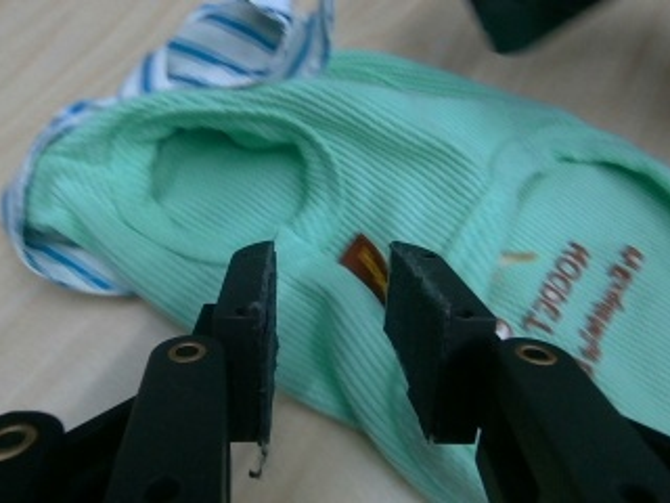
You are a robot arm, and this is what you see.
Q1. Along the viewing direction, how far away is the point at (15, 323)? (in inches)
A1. Estimated at 5.4 in.

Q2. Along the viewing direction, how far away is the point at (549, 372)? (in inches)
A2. Estimated at 2.7 in.

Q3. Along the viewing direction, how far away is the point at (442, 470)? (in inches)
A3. Estimated at 4.4 in.

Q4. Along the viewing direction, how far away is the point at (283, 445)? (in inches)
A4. Estimated at 5.4 in.

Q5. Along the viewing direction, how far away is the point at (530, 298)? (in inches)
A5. Estimated at 6.7 in.

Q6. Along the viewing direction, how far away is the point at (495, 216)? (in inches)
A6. Estimated at 5.9 in.

